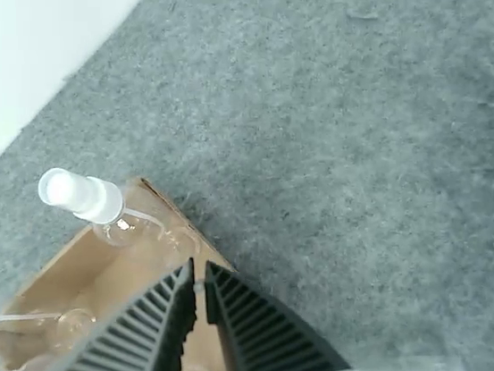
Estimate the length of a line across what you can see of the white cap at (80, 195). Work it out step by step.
True span ≈ 2.0 cm
Edges: (74, 213), (87, 177)
Span in pixels = √((87 - 74)² + (213 - 177)²) = 38 px
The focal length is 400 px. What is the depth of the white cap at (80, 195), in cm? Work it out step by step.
Distance = focal length × true span / span in pixels = 400 × 2.0 / 38 = 21.1 cm
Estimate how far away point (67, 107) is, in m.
0.348
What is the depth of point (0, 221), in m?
0.347
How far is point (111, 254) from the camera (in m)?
0.308
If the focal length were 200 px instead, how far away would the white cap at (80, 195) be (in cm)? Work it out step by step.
Distance = focal length × true span / span in pixels = 200 × 2.0 / 38 = 10.5 cm
